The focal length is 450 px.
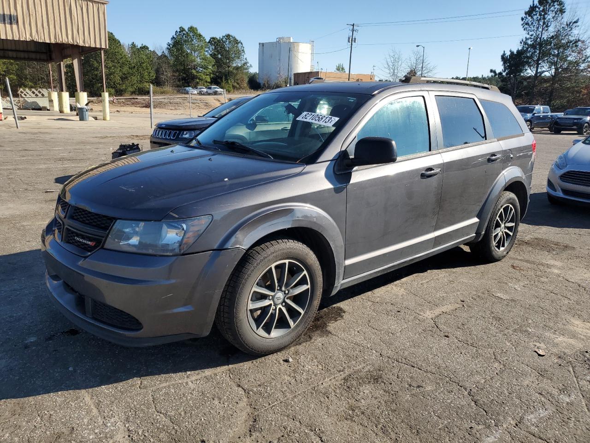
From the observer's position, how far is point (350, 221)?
3.27 m

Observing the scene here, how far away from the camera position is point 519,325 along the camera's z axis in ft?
11.8

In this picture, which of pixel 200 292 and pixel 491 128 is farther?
pixel 491 128

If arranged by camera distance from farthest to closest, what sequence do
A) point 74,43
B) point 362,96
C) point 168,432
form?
1. point 74,43
2. point 362,96
3. point 168,432

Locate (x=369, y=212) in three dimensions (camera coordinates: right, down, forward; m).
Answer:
(0.56, -0.06, 3.38)

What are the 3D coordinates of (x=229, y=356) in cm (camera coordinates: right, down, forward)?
(-44, 90, 302)

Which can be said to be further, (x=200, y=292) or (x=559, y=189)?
(x=559, y=189)

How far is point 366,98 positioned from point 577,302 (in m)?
2.66

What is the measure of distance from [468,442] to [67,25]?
89.9 feet

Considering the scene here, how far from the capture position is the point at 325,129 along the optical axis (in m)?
3.41

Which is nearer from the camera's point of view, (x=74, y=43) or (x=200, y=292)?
(x=200, y=292)

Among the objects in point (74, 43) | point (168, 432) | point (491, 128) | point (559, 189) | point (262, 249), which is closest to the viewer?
point (168, 432)

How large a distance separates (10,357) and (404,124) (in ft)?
10.9

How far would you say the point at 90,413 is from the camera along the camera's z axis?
2.42m

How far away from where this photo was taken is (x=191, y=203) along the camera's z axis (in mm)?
2582

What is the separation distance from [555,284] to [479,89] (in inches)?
84.1

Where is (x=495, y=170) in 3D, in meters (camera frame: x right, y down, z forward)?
(2.04, -0.52, 4.57)

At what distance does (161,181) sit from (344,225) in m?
1.30

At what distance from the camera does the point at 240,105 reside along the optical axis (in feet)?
14.9

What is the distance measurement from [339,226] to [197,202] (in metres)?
1.08

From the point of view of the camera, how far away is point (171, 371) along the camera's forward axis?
9.28 feet

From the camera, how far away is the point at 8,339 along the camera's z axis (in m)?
3.06
